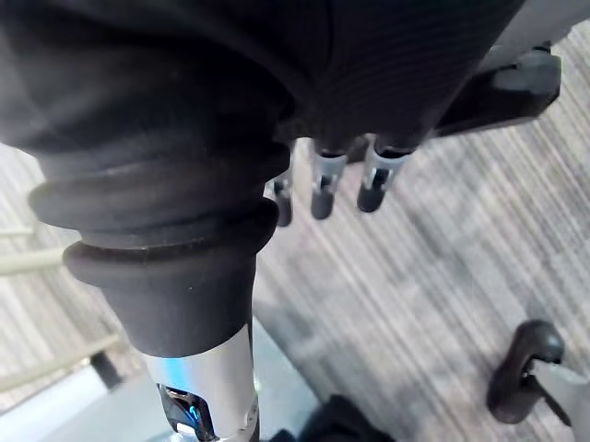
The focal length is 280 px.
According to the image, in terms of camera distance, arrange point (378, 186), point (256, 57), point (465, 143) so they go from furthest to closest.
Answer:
point (465, 143) > point (378, 186) > point (256, 57)

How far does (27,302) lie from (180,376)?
1.169 metres

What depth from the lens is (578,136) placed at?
42.8cm

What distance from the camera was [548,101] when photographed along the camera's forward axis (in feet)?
0.513

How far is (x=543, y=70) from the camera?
14.5cm

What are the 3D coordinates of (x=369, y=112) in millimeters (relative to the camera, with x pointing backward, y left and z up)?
(-78, -23, 34)

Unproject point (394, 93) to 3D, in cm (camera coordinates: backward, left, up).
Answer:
(-6.9, -2.7, 3.5)

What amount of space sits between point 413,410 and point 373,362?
13.4cm

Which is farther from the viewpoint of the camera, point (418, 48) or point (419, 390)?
point (419, 390)

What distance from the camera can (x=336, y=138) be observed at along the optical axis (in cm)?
9.6

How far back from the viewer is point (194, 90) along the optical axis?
0.044m

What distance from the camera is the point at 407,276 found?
0.539m

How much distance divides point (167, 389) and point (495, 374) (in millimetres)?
674

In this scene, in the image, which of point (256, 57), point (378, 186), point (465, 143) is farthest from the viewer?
point (465, 143)

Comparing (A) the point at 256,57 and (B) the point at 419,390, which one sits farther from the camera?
(B) the point at 419,390

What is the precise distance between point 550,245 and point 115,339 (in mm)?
1034

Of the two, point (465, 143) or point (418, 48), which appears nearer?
point (418, 48)

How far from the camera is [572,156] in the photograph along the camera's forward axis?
0.435 meters

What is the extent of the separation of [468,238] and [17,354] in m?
1.447

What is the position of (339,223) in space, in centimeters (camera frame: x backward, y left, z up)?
(-55.2, -10.3, 1.9)

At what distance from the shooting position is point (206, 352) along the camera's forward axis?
0.234 feet

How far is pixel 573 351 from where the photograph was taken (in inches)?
19.32

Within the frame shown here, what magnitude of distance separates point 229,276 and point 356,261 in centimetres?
52.0
